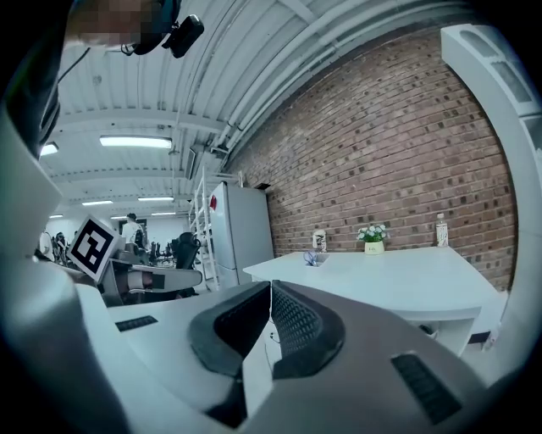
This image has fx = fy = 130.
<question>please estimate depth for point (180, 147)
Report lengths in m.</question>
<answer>~2.120 metres</answer>
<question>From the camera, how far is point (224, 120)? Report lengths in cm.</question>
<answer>~180.4 centimetres</answer>
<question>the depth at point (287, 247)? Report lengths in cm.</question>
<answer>~136.2 centimetres</answer>
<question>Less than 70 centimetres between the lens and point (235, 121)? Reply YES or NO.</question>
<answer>NO</answer>
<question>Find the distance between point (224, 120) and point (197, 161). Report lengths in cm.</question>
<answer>~104.0 centimetres</answer>
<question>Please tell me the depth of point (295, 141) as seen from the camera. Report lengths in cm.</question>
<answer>~119.6 centimetres</answer>
